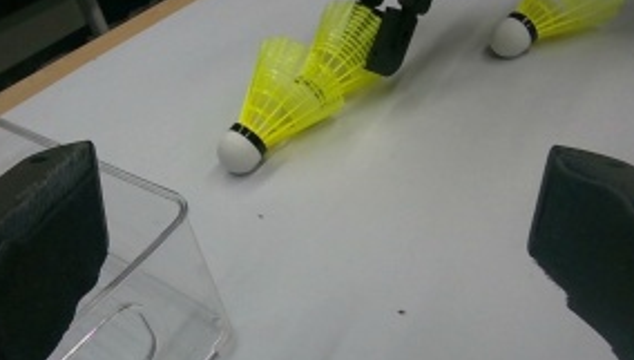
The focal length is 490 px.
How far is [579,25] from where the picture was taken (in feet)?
1.16

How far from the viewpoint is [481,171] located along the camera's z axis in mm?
272

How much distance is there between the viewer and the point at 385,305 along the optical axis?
0.21 metres

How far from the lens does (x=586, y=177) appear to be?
82 millimetres

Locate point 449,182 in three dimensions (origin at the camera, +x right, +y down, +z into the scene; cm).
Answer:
(7.1, 0.1, 26.9)

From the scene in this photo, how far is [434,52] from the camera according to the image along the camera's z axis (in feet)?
1.26

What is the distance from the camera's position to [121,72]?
17.15 inches

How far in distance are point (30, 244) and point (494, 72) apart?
13.26 inches

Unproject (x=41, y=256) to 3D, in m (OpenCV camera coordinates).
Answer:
(-0.042, 0.012, 0.071)

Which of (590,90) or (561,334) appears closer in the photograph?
(561,334)

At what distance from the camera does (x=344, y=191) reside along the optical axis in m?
0.27

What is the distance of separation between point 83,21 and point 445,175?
6.169ft

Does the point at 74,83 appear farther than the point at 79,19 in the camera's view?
No

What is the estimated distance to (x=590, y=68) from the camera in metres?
0.34

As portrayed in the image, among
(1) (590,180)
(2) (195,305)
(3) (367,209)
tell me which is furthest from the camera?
(3) (367,209)

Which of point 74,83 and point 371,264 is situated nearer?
point 371,264

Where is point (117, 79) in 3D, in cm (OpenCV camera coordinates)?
(-18.1, -9.1, 42.6)

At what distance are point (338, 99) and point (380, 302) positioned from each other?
14.2 cm

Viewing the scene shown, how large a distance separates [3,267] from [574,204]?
0.293 feet

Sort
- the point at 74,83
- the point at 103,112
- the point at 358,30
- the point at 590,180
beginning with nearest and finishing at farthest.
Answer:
the point at 590,180 < the point at 358,30 < the point at 103,112 < the point at 74,83

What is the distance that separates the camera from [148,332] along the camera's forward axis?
0.16 m

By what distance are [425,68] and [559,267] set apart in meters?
0.30

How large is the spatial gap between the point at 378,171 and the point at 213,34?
0.890 feet
